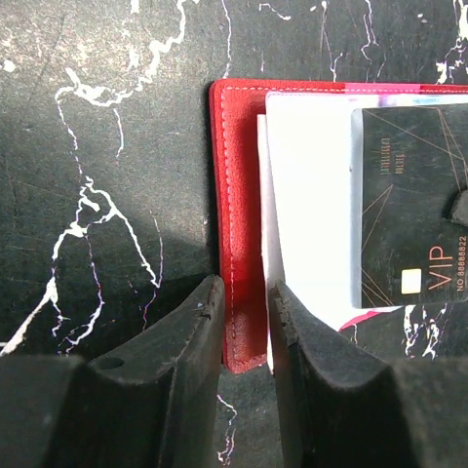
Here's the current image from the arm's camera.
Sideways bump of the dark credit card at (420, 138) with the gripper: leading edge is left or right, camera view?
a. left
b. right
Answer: b. right
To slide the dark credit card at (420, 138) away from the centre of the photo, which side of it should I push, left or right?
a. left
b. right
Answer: a. left
